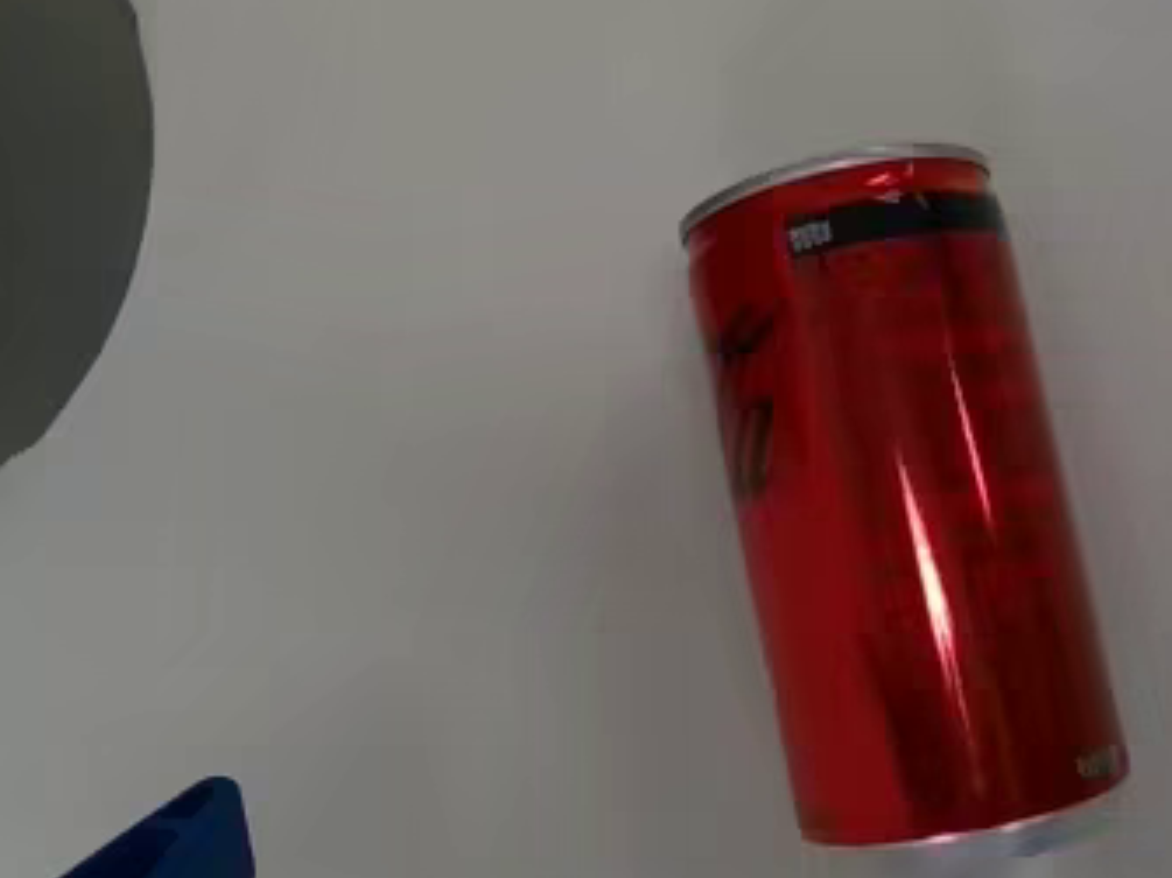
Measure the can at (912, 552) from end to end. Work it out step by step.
Real size ≈ 10.0 cm
Endpoints: (831, 157), (972, 839)
Apparent size = sqrt((972 - 831)^2 + (839 - 157)^2) = 696 px
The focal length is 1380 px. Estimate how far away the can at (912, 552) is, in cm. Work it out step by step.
Distance from the camera = focal length * real size / apparent size = 1380 * 10.0 / 696 = 19.8 cm
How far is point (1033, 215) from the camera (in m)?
0.242
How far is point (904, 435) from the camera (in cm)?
19.9
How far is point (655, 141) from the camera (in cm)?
26.5
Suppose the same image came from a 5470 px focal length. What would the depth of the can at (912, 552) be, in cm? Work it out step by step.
Distance from the camera = focal length * real size / apparent size = 5470 * 10.0 / 696 = 78.6 cm
